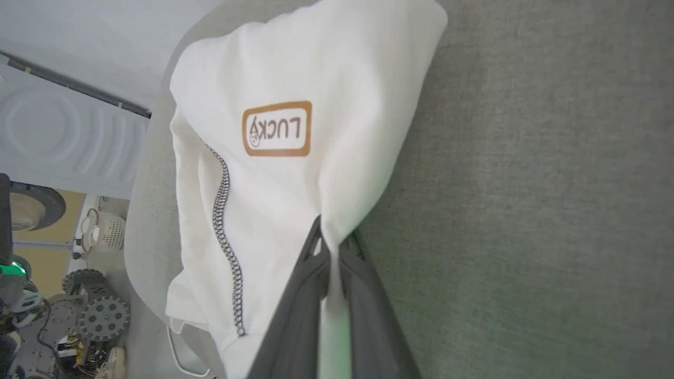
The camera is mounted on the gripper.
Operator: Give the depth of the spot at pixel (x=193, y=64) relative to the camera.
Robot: 15.9 cm
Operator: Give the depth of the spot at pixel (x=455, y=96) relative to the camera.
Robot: 13.3 cm
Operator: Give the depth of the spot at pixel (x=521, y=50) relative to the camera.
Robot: 12.3 cm
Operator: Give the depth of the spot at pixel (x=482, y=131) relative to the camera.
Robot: 12.2 cm
